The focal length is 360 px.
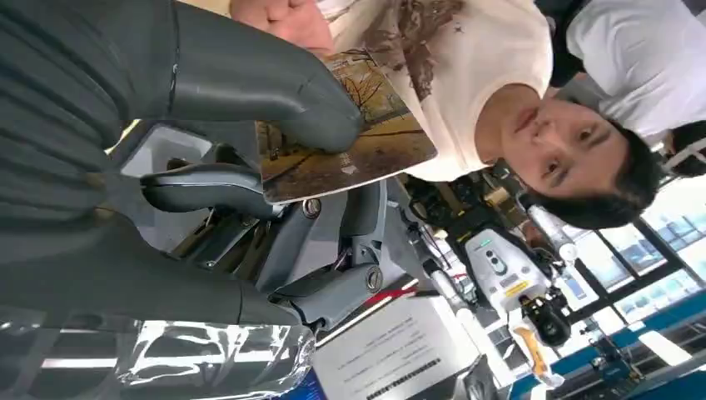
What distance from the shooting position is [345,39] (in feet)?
2.83
